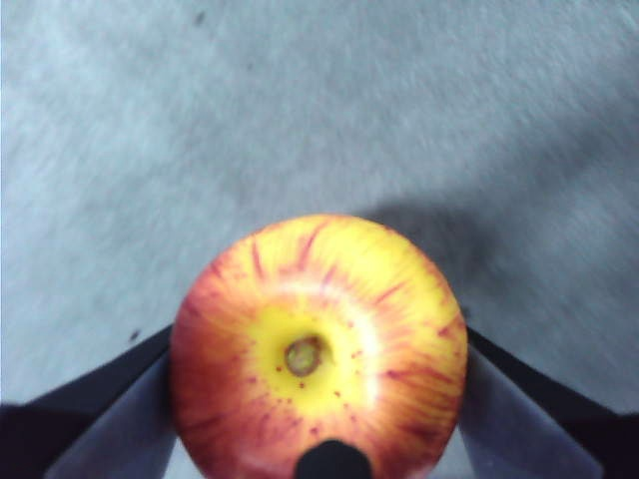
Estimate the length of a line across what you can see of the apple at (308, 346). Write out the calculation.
Real span ≈ 6.8 cm
Edge pixels: (170, 346), (466, 346)
Span in the image = 466 - 170 = 296 px
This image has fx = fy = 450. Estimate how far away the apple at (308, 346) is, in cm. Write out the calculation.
Distance from the camera = focal length · real span / span in the image = 450 · 6.8 / 296 = 10.3 cm
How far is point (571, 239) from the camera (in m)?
0.145
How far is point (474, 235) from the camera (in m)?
0.151
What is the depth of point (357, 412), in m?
0.090
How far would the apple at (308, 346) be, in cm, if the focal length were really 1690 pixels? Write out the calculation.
Distance from the camera = focal length · real span / span in the image = 1690 · 6.8 / 296 = 38.8 cm
